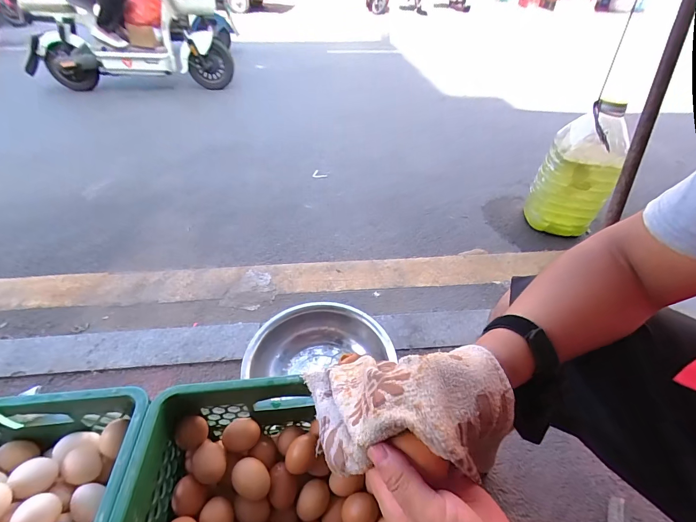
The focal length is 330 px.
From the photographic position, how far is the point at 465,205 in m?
1.435

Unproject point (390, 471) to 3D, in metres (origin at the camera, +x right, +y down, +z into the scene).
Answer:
(0.028, 0.139, 0.220)

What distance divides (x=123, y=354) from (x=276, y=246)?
1.866 feet

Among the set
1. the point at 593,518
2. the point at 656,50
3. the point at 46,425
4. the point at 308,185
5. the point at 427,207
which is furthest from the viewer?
the point at 308,185

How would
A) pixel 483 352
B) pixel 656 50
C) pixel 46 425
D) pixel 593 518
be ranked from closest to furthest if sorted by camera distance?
pixel 483 352 < pixel 46 425 < pixel 593 518 < pixel 656 50

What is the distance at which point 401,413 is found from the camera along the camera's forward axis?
0.737 ft

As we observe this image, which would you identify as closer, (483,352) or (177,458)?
(483,352)

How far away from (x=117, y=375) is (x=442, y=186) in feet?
4.509

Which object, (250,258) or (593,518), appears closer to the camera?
(593,518)

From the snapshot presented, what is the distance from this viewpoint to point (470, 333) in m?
0.920

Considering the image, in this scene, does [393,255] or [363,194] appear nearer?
[393,255]

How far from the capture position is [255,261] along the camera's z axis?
118.3cm

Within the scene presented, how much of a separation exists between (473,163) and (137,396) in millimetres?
1705

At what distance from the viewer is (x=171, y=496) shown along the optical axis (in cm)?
41.7

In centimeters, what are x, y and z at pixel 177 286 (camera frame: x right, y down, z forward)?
(-55.2, 8.4, 108.4)

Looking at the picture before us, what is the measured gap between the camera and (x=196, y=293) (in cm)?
106.4

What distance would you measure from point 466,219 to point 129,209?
1414 mm

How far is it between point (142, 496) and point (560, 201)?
1.357 m

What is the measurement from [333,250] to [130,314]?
2.203 feet

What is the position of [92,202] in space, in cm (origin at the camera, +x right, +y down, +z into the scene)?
(-107.3, -24.4, 140.5)

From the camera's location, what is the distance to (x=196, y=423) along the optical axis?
45.0cm

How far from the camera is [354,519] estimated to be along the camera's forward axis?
1.365ft

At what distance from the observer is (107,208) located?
141.3cm
